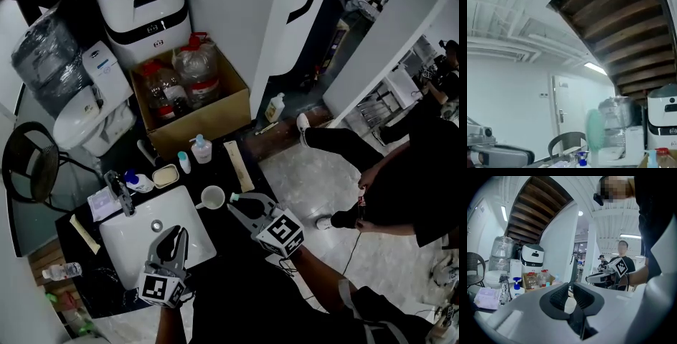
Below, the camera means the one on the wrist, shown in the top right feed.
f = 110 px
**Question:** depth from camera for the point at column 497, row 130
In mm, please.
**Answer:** I'd estimate 1822 mm.

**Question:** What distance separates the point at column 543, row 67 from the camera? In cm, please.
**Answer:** About 287.2 cm from the camera.

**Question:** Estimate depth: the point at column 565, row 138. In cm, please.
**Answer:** It's about 145.4 cm away.

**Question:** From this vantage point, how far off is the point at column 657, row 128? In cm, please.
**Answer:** The depth is 84.7 cm.

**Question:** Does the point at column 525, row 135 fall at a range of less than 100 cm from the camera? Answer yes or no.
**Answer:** no

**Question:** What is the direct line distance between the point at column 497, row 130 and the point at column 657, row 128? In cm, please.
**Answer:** approx 242.8 cm

